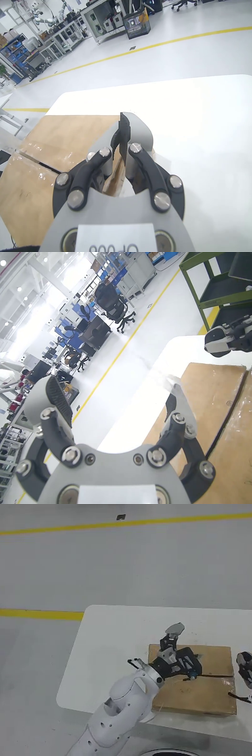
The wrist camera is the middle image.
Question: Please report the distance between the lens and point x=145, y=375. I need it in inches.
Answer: 62.0 in

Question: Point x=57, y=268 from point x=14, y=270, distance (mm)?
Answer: 1949 mm

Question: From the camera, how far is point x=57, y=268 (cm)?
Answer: 457.6 cm

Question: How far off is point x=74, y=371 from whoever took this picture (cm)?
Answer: 402.3 cm

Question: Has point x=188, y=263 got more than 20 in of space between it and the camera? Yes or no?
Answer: yes

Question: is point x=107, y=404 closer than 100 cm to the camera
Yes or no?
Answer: no

